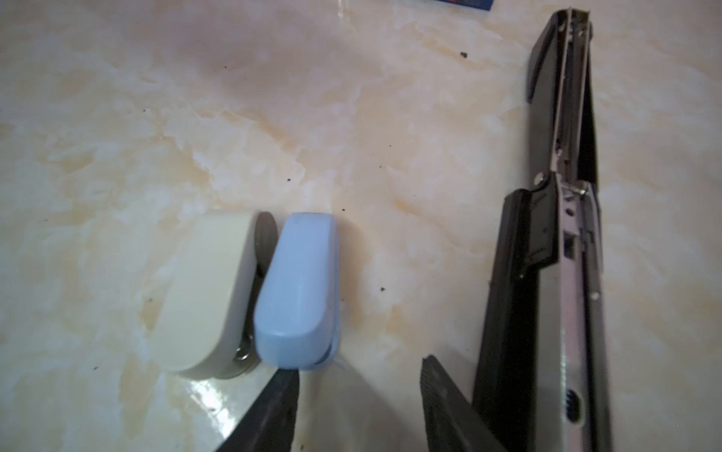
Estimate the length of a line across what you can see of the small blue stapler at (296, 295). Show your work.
Actual size ≈ 5.6 cm
Endpoints: (296, 213), (296, 368)
Size in the image = 368 − 213 = 155 px
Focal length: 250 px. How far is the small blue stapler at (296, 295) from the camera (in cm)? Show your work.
Depth = focal length × actual size / size in the image = 250 × 5.6 / 155 = 9.0 cm
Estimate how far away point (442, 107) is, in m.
0.173
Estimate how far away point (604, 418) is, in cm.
7.8
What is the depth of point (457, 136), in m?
0.163
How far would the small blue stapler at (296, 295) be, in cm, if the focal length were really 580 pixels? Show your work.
Depth = focal length × actual size / size in the image = 580 × 5.6 / 155 = 21.0 cm
